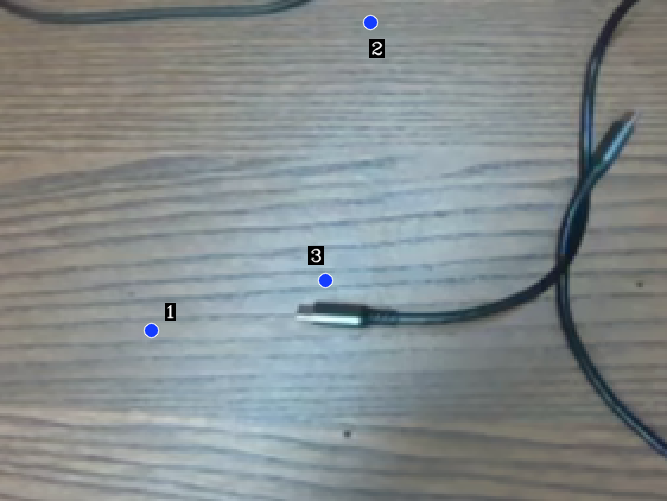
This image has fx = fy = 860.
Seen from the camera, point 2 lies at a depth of 40.2 cm.
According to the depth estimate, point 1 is 39.9 cm from the camera.
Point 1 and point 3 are 8.5 cm apart.
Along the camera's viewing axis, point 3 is 39.4 cm out.
